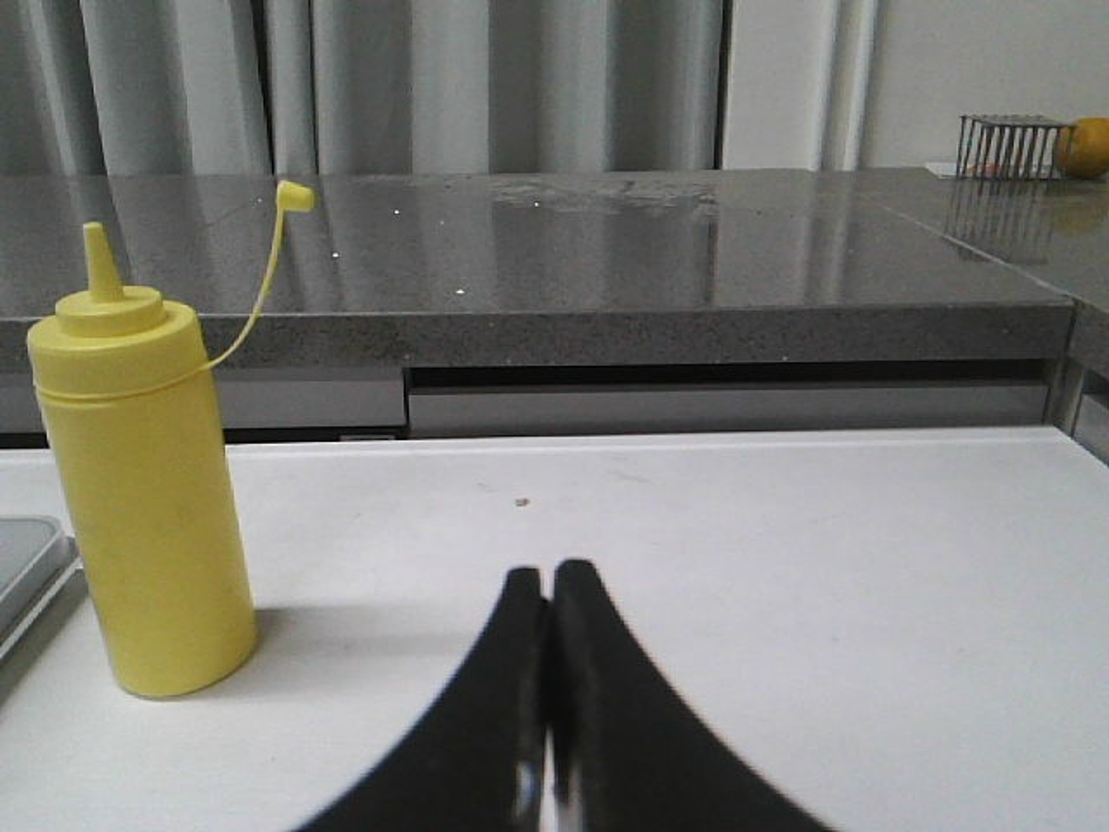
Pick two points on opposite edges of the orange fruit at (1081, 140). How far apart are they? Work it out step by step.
Real size ~ 6.7 cm
Edges: (1081, 118), (1081, 177)
Size in the image = 177 - 118 = 59 px
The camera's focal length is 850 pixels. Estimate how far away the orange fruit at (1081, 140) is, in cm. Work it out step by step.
Distance from the camera = focal length * real size / size in the image = 850 * 6.7 / 59 = 96.5 cm
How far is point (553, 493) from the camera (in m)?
0.534
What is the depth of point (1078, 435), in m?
0.591
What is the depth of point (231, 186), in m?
1.042
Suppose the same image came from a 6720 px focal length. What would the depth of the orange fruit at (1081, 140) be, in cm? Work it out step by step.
Distance from the camera = focal length * real size / size in the image = 6720 * 6.7 / 59 = 763.1 cm
